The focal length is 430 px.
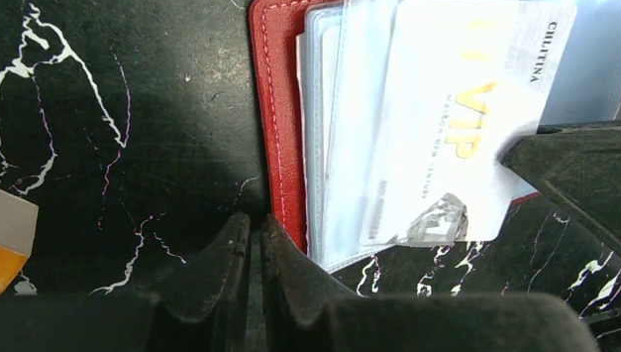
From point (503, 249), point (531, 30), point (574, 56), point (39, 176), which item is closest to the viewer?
point (39, 176)

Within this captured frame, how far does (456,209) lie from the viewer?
0.159m

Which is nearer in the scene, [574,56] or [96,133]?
[96,133]

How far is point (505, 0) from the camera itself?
0.420ft

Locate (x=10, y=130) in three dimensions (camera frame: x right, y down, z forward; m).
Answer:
(-0.077, -0.012, 0.101)

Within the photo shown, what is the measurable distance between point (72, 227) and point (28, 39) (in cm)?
5.6

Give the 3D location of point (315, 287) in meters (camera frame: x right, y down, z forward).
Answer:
(0.001, 0.021, 0.082)

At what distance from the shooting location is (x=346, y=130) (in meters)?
0.130

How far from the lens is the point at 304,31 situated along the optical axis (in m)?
0.114

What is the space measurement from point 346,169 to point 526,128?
0.063 metres

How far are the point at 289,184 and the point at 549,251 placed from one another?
181 mm

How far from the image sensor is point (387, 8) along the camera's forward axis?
11.7cm

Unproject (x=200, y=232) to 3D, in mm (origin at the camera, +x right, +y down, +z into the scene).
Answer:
(-38, 19, 143)

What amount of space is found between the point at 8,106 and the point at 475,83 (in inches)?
5.20

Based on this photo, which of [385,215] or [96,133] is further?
[385,215]

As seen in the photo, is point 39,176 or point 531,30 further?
point 531,30

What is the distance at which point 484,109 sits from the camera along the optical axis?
0.466 feet

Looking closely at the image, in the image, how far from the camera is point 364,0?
0.372ft

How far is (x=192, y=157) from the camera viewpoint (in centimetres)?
12.8

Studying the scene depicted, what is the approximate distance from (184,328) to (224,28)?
0.301 feet

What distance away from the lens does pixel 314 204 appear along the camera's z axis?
141 mm

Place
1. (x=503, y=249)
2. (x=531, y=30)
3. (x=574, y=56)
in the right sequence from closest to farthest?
(x=531, y=30)
(x=574, y=56)
(x=503, y=249)
